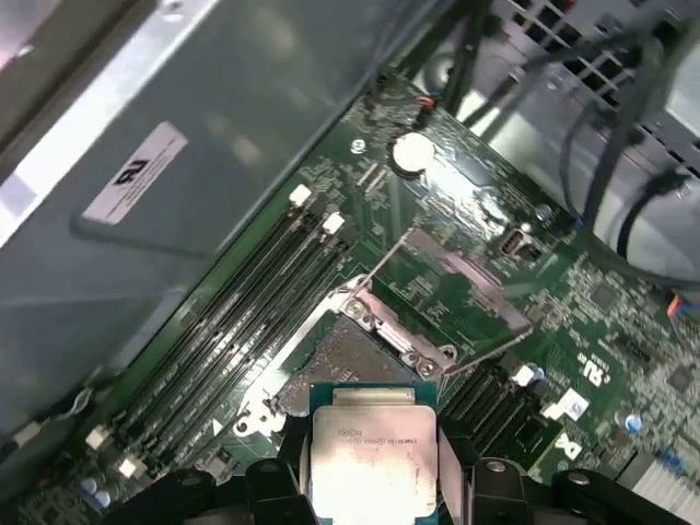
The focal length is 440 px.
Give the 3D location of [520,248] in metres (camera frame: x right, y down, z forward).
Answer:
(0.088, -0.010, 0.221)

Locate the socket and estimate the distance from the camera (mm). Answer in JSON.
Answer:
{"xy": [340, 350], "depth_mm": 216}

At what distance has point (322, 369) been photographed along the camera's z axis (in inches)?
8.51

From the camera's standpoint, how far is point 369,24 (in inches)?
6.67

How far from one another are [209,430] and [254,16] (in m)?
0.19

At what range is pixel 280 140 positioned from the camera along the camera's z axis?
180mm

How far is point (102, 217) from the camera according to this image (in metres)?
0.11

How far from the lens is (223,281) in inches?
8.64

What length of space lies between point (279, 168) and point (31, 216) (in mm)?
140

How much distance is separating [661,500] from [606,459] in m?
0.03

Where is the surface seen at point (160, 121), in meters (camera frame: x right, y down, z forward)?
(-0.043, -0.034, 0.099)

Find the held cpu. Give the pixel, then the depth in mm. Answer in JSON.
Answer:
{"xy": [372, 461], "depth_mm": 148}

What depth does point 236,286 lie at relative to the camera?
0.22m

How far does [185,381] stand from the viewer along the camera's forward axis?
216 mm

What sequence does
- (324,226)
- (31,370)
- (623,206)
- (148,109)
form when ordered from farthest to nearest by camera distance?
(623,206) → (324,226) → (31,370) → (148,109)

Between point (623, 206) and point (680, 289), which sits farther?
point (623, 206)

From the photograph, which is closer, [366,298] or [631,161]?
[366,298]

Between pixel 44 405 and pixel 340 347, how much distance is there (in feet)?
0.42

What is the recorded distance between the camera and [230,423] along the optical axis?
0.709 feet
